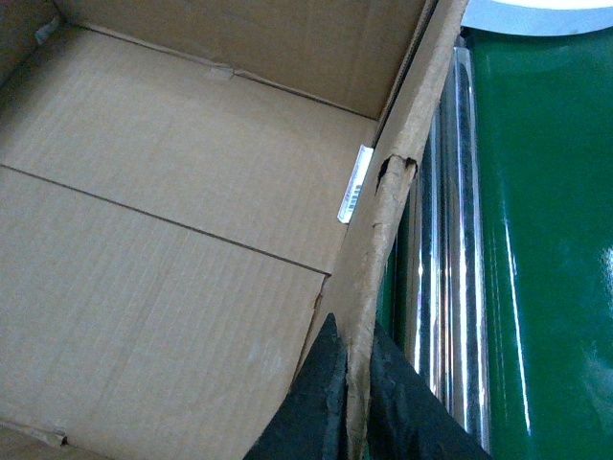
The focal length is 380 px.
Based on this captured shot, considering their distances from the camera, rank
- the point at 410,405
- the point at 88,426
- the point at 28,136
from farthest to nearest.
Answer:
the point at 28,136, the point at 88,426, the point at 410,405

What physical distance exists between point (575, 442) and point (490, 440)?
63 millimetres

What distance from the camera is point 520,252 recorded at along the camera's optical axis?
0.351 metres

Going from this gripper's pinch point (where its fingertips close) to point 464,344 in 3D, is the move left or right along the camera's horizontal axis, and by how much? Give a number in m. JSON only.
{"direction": "right", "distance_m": 0.109}

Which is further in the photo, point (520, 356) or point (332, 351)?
point (520, 356)

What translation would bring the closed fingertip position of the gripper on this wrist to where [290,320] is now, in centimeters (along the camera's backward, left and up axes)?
(-15.2, 2.3, -3.2)

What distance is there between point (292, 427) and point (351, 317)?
29 millimetres

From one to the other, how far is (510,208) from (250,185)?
0.253 m

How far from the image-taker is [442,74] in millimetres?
121

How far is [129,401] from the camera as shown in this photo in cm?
22.6

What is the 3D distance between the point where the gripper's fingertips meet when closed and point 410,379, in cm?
2.9

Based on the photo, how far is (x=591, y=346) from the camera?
1.031 ft

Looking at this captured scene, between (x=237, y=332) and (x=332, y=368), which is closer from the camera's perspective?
(x=332, y=368)

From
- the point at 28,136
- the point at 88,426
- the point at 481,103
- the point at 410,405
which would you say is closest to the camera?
the point at 410,405

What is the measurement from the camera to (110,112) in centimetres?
30.1

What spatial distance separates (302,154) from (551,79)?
0.335 meters

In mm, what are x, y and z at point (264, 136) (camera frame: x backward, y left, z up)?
(-306, 37, 80)

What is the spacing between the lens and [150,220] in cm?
27.1

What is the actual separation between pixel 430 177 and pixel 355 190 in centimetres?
9.0

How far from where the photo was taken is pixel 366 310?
0.279ft

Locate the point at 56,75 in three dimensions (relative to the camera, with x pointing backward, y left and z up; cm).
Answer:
(-31.1, 20.7, 13.2)

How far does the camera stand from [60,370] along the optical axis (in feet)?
0.746

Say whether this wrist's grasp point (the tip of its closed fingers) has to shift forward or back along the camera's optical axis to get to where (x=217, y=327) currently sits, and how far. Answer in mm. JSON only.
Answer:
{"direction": "forward", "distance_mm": 145}

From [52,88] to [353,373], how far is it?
34.6cm

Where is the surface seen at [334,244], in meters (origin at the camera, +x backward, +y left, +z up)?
(-0.279, -0.017, -0.005)

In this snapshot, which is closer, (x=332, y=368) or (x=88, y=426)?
(x=332, y=368)

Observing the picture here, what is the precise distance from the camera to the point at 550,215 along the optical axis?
370 mm
